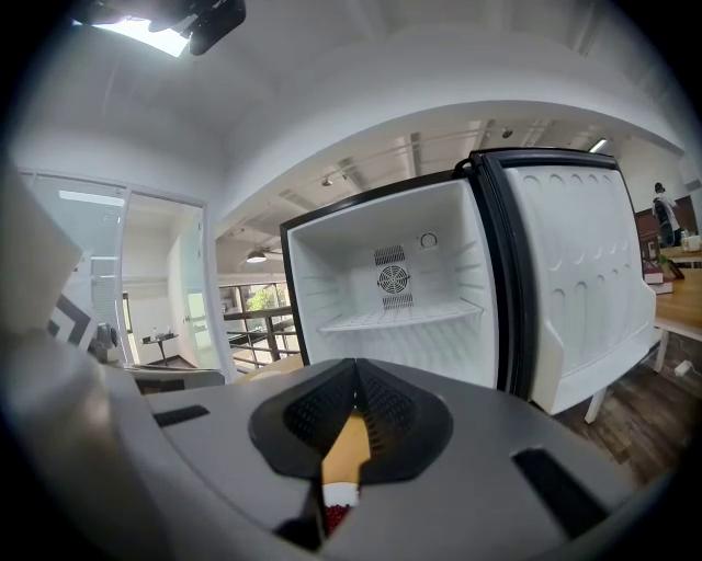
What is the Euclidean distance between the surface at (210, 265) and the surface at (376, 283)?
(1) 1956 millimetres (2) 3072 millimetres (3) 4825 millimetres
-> 1
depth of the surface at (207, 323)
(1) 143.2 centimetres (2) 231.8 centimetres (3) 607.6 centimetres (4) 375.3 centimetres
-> 1
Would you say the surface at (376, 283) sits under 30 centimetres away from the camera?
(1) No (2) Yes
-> 1
